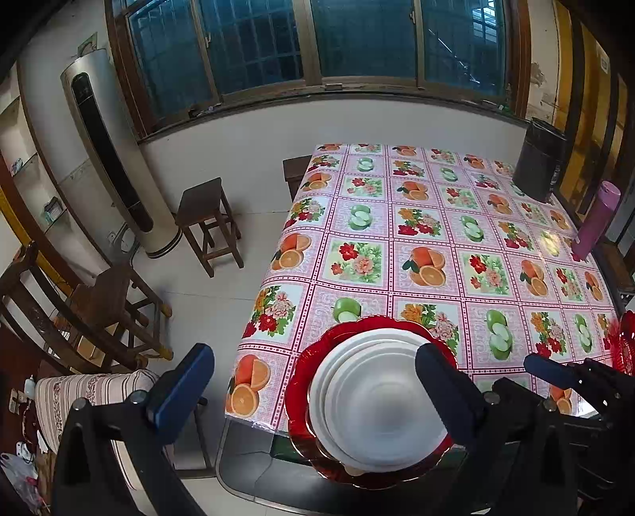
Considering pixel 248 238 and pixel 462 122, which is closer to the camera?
pixel 462 122

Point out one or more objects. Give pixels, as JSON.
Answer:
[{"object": "tower air conditioner", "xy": [115, 159]}, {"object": "black box", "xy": [540, 159]}, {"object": "purple bottle", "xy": [597, 218]}, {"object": "chair", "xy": [98, 314]}]

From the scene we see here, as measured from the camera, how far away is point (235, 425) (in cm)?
25.0

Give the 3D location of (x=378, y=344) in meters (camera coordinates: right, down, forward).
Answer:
(0.067, 0.074, 0.241)

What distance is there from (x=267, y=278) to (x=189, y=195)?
1.140 metres

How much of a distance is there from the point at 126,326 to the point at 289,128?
1328mm

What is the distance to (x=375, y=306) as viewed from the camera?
345 mm

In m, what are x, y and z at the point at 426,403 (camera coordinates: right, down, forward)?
(0.122, 0.140, 0.216)

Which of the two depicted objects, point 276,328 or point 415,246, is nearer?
point 276,328

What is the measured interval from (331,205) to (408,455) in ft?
1.508

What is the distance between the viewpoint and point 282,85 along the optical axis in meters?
1.109

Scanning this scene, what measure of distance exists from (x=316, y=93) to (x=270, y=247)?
0.974m

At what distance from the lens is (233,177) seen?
1.533 m

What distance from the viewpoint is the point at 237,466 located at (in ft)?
0.705

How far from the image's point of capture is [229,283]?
1382 millimetres

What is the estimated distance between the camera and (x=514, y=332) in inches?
10.78

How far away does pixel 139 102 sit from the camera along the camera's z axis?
1.078 meters

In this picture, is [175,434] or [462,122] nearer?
[175,434]
